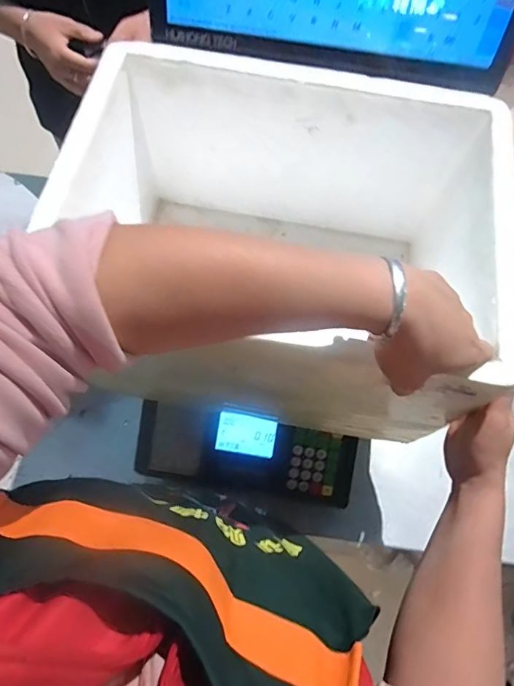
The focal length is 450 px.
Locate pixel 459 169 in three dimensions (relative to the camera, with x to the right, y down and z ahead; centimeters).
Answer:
(23.5, -20.1, 53.0)

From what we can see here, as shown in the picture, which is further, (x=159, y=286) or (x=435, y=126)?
(x=435, y=126)

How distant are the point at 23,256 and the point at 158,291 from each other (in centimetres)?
6.7

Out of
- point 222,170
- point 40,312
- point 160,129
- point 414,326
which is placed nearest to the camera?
point 40,312

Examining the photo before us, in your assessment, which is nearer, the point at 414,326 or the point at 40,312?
the point at 40,312

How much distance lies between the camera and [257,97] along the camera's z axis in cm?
49.8

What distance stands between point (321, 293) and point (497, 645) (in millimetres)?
321

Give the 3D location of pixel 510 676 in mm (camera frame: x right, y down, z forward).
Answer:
(522, 688, 897)

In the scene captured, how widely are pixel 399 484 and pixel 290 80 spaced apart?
569 mm

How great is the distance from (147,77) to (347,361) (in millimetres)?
377

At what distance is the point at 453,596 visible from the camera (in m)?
0.37

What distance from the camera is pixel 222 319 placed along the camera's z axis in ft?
0.84

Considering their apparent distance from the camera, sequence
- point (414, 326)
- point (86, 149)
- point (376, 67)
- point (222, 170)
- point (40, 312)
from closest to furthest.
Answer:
point (40, 312), point (414, 326), point (86, 149), point (376, 67), point (222, 170)

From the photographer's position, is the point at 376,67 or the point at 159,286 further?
the point at 376,67

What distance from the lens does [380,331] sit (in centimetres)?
28.0

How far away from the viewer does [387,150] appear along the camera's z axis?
0.54 metres

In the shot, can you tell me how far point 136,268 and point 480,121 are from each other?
0.42 meters

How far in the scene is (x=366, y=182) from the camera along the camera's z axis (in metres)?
0.59

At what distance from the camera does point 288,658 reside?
260 millimetres

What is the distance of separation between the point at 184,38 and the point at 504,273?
0.40m

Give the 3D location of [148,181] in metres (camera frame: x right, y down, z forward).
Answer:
(-0.153, -0.225, 0.634)

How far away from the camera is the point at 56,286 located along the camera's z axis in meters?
0.22

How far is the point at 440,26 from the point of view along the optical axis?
0.45 m
